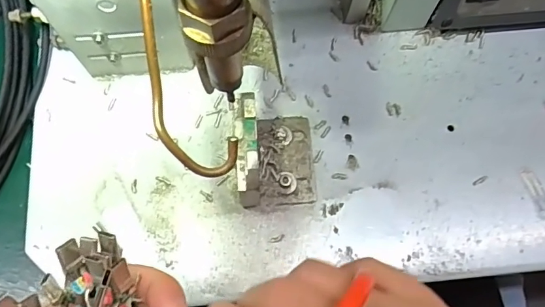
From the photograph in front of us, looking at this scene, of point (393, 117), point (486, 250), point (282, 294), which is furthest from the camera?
point (393, 117)

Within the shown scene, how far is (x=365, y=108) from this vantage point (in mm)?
264

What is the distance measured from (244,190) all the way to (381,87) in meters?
0.113

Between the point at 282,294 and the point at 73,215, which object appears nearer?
the point at 282,294

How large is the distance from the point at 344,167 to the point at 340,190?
0.013 meters

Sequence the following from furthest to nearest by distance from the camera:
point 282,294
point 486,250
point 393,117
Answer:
1. point 393,117
2. point 486,250
3. point 282,294

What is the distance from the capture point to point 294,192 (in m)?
0.245

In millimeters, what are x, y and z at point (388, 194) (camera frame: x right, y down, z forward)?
(64, 22, 249)

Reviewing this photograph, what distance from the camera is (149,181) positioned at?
24.8 cm

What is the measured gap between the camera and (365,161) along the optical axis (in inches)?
10.01

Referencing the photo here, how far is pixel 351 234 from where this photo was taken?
24.1cm

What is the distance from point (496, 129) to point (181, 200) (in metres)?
0.185

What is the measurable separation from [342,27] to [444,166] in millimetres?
105

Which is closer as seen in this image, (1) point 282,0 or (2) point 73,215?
(2) point 73,215

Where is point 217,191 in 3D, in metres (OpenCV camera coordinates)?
(-0.030, 0.021, 0.247)

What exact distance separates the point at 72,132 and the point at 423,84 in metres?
0.207

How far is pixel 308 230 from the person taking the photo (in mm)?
241

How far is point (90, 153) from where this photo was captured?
25.4cm

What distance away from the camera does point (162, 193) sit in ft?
0.810

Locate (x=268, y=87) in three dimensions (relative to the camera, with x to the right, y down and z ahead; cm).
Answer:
(-0.3, -3.9, 26.7)

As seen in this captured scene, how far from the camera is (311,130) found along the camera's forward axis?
0.848 ft

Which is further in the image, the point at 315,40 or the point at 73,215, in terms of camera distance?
the point at 315,40

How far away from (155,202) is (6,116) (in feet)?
0.344
